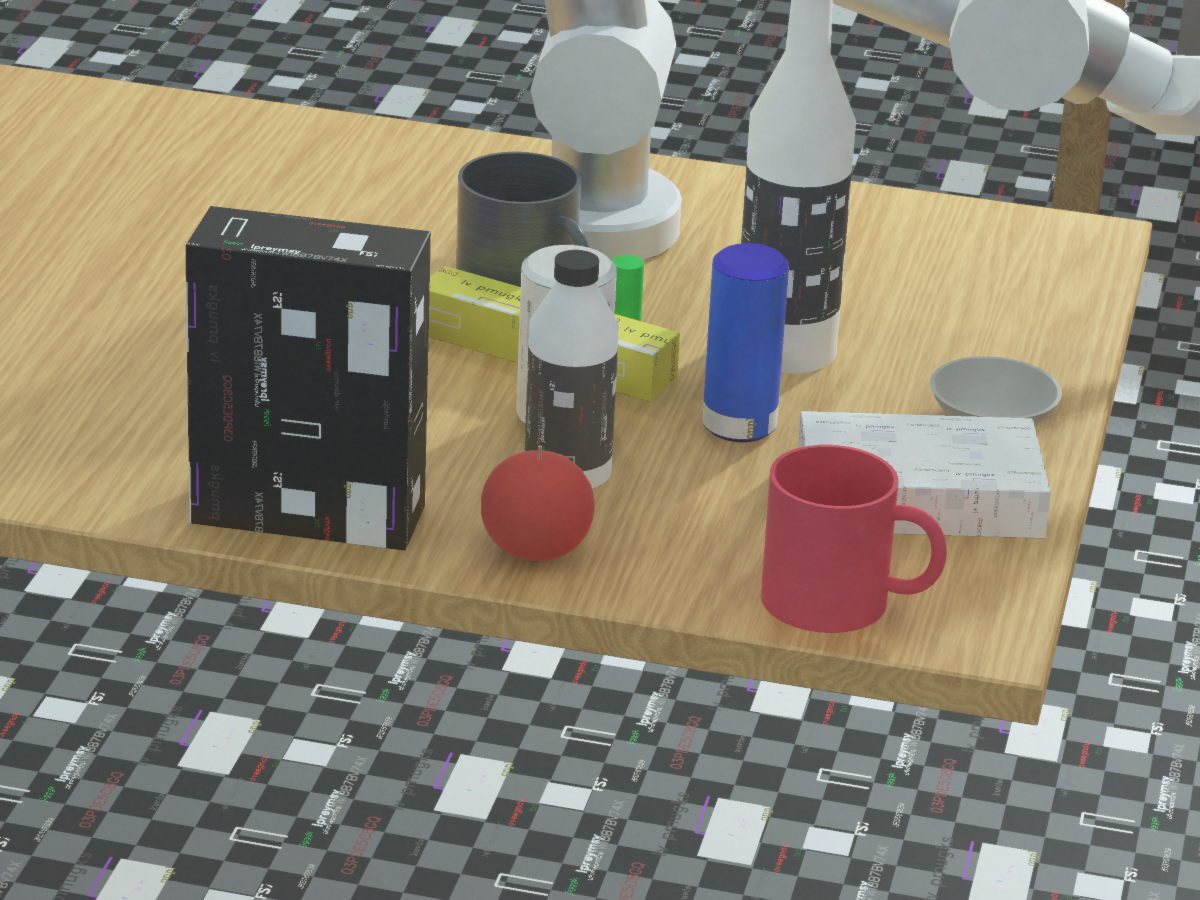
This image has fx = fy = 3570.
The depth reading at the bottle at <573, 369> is 2.40m.
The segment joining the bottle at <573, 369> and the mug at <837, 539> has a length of 0.24m.
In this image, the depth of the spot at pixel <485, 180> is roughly 2.68m.
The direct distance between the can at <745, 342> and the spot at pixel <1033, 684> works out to 0.35m.
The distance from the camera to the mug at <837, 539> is 2.27m.
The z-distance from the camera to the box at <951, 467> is 2.42m.
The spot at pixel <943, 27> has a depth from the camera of 2.58m.
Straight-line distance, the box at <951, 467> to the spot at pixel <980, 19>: 0.34m.
